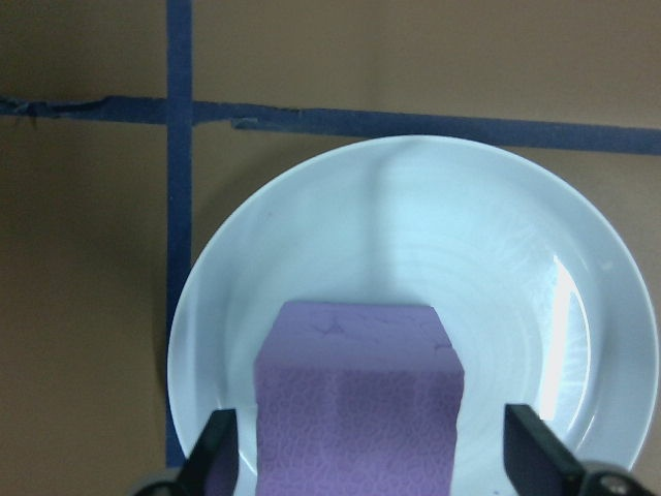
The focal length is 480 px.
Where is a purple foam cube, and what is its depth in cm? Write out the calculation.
Position in the image: (356, 398)
Opposite edges: (256, 399), (461, 399)
Span in the image = 461 − 256 = 205 px
Physical span ≈ 6.2 cm
Depth = focal length × physical span ÷ span in the image = 480 × 6.2 ÷ 205 = 14.5 cm
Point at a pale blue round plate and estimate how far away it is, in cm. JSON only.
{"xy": [516, 279], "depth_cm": 19.3}
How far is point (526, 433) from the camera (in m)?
0.130
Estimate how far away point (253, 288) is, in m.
0.193
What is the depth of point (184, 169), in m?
0.191
